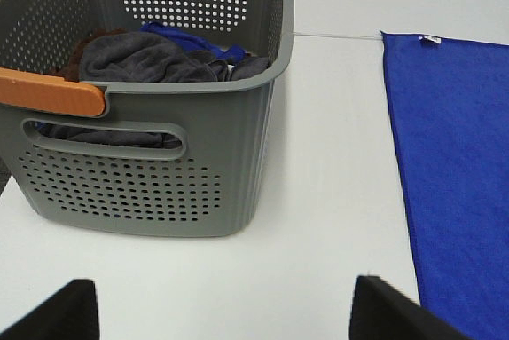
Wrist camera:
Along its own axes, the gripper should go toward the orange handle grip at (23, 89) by 126mm to the left and 34mm up.
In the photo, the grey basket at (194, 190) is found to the left of the gripper.
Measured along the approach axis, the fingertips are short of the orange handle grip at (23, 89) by 191mm.
